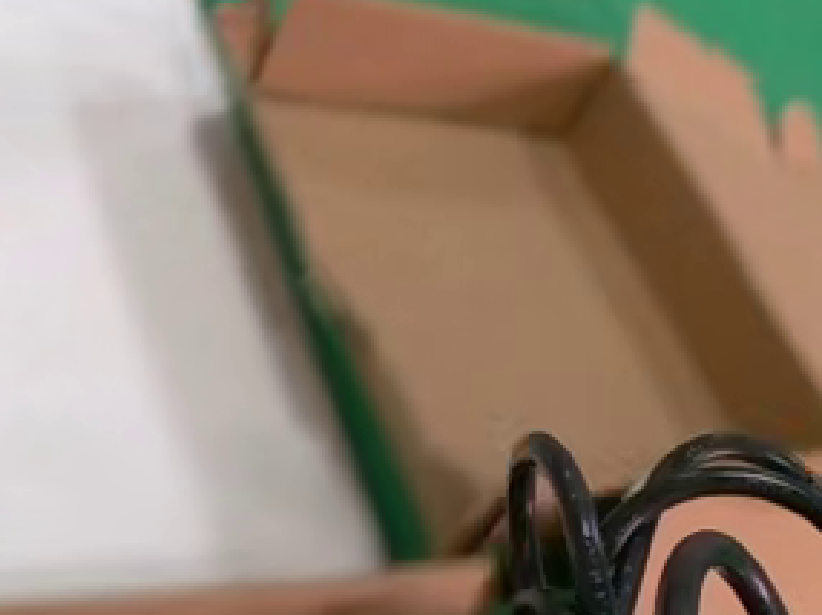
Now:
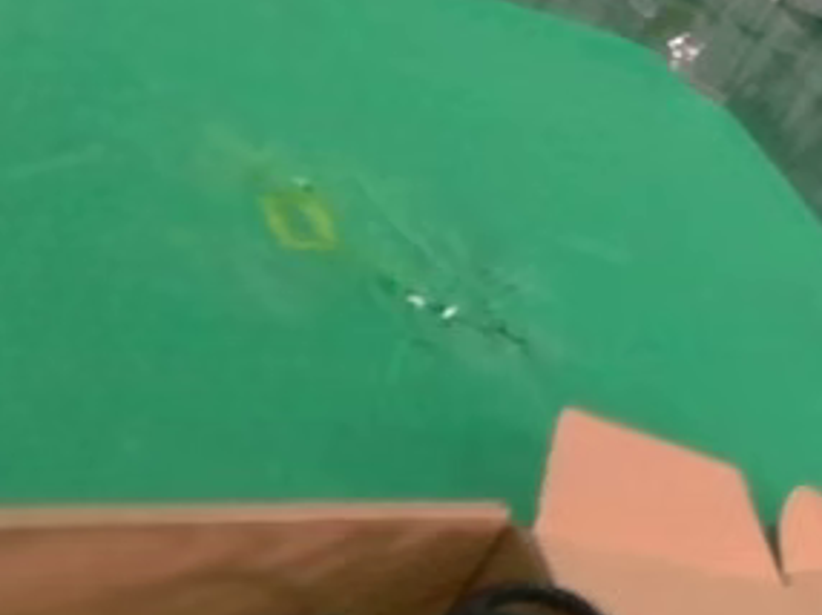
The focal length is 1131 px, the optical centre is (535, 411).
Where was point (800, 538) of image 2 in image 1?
[793, 132]
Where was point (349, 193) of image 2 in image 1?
out of view
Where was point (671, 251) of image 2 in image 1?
out of view
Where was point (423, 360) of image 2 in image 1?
out of view
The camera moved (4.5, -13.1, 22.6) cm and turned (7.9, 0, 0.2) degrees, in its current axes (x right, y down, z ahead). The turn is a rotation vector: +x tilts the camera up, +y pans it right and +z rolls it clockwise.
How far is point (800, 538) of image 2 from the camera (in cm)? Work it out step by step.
Match in image 1: (793, 132)
Lens distortion: small
With the camera's turn undone = (793, 132) rotated by (-7.9, 0, -0.2) degrees = (786, 292)
Shift in y = 292 - 538 = -246 px
Pixels from centre = 292 - 411 = -119 px
Depth = (focal length × move down - pixels from centre × move ahead) / shift = (1131 × (-13.1) - (-119) × 22.6) / (-246) = (-14816.1 - (-2689.4)) / (-246) = -12126.7 / (-246) = 49.3 cm
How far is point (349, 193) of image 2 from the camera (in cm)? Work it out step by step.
Match in image 1: out of view, so can't triangulate
Depth ≈ 52.8 cm
